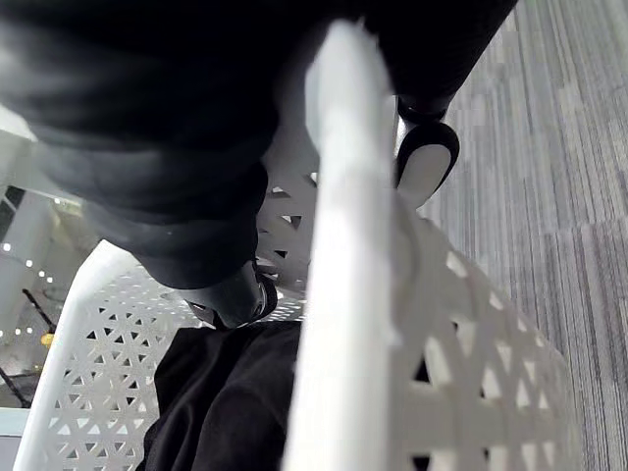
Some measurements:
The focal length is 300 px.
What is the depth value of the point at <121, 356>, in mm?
212 millimetres

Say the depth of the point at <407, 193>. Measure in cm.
12.9 centimetres

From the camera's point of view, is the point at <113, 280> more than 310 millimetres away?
No

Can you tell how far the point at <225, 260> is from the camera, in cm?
7.3 centimetres

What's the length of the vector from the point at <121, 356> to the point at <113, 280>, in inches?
2.5 inches

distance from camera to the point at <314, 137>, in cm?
5.7 centimetres

